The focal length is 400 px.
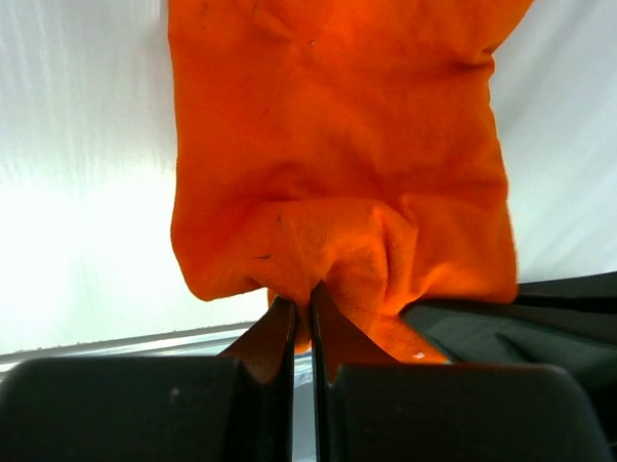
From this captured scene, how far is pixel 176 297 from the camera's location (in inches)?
9.98

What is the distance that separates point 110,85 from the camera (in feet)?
0.490

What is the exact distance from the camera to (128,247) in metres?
0.211

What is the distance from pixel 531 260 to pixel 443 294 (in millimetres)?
271

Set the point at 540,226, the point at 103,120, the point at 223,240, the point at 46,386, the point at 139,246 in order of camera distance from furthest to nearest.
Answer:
the point at 540,226
the point at 139,246
the point at 103,120
the point at 223,240
the point at 46,386

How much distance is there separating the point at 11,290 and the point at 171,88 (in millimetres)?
142

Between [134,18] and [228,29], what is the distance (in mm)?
31

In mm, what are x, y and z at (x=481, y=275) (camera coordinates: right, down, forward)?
(65, 17, 150)

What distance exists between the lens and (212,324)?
0.943 ft

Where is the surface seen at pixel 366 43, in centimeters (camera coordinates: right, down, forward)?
(2.2, -7.3, 15.6)

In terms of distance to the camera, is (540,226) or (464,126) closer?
(464,126)

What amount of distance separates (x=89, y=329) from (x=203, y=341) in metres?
0.079

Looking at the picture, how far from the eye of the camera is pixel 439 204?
0.506ft

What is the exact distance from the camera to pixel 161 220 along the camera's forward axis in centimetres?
20.4

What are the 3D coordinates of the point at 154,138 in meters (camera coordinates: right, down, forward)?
(-0.065, -0.039, 0.170)

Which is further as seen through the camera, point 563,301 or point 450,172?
point 450,172

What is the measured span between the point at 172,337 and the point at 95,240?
0.361ft

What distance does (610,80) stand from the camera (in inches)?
8.99

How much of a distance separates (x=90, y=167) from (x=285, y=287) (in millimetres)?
108

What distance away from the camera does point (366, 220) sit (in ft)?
0.449

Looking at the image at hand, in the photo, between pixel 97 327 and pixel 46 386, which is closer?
pixel 46 386

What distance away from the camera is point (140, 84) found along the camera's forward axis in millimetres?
152

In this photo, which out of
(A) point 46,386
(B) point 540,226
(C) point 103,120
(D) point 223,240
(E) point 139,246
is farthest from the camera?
(B) point 540,226
